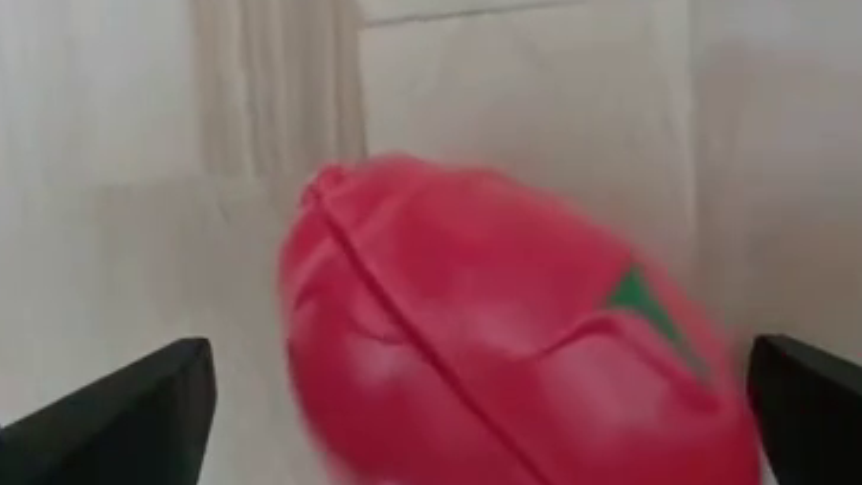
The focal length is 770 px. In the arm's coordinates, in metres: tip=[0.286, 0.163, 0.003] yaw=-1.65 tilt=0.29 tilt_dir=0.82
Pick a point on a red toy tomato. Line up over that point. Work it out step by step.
Red toy tomato: at (522, 398)
Going straight down, the gripper lands at: (478, 368)
Gap right in the image: about 0.008 m
Gap up in the image: about 0.010 m (as if seen from straight overhead; perspective puts the point's pixel below the landing spot)
Image right, in the arm's axes = (cos(yaw), sin(yaw)) = (cos(-1.65), sin(-1.65)) = (-0.079, -0.997)
Image up, in the arm's axes = (-sin(yaw), cos(yaw)) = (0.997, -0.079)
Move = gap right * image right + gap up * image up = 0.008 * (-0.079, -0.997) + 0.010 * (0.997, -0.079) = (0.009, -0.009) m
New position = tip + move = (0.286, 0.163) + (0.009, -0.009) = (0.295, 0.154) m
Distance to move = sqrt(0.009^2 + (-0.009)^2) = 0.013 m
Already lined up (within 0.02 m)? 0.013 < 0.02, so yes
